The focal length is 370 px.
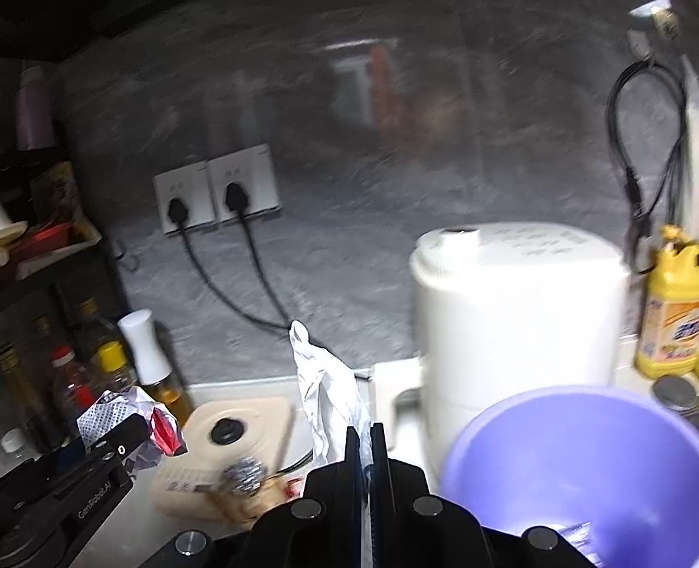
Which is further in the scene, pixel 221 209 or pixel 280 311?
pixel 280 311

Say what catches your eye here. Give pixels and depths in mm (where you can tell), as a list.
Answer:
- purple bucket [591,468]: 239 mm
- thin white wrapper [323,389]
- foil ball [241,478]: 345 mm

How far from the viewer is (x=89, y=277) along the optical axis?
50.9cm

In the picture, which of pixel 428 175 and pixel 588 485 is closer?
pixel 588 485

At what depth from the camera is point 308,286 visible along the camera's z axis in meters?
0.511

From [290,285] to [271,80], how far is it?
0.282 meters

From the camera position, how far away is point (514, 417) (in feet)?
0.801

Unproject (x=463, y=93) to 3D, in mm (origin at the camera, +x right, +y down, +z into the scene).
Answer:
(139, -246, 415)

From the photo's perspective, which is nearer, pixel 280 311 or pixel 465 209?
pixel 465 209

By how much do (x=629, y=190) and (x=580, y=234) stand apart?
0.664 ft

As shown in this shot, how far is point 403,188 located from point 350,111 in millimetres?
119

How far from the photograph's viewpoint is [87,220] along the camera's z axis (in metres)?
0.464

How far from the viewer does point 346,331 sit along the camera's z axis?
52.8cm

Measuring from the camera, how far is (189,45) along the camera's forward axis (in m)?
0.407

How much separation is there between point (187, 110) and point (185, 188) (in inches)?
4.36

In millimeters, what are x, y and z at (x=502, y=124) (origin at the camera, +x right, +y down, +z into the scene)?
(192, -212, 423)

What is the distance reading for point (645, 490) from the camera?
7.48 inches

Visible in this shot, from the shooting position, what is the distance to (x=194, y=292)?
52.2cm
